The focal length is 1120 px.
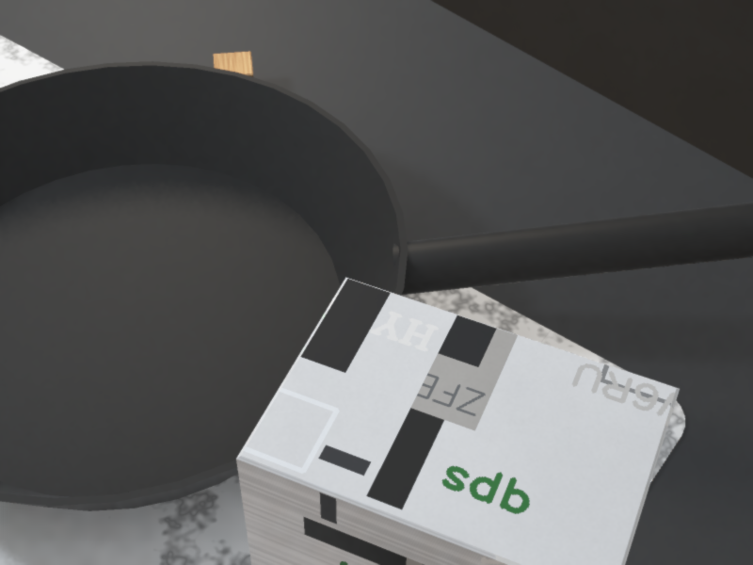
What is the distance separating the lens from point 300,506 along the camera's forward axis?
260mm

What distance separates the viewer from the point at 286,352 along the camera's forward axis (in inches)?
18.56

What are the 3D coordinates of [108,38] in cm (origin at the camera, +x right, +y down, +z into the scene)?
(-14.8, -13.5, 62.2)

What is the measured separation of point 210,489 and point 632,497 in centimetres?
22.0

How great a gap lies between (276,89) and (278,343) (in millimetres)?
124

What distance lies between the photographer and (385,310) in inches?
11.26

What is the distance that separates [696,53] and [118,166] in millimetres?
401

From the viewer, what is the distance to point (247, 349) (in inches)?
18.58

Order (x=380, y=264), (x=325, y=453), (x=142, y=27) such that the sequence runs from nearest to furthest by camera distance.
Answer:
(x=325, y=453), (x=380, y=264), (x=142, y=27)

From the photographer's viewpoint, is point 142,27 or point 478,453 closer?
point 478,453

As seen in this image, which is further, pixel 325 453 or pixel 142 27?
pixel 142 27

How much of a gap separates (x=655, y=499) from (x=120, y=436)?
210mm

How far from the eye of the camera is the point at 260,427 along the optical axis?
10.31 inches

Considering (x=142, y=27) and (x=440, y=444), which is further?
(x=142, y=27)

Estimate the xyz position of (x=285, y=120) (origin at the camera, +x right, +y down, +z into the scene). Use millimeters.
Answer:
(-42, -75, 522)

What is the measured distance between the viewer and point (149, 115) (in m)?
0.539

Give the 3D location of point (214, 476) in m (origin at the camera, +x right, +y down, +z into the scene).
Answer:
(-0.056, 0.067, 0.389)

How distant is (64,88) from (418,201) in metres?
0.175

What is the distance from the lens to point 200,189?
1.757 feet

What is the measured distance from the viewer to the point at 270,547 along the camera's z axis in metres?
0.283

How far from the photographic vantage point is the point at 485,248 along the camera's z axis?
1.475 feet

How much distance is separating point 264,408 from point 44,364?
9.4cm

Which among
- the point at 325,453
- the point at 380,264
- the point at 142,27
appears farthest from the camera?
the point at 142,27
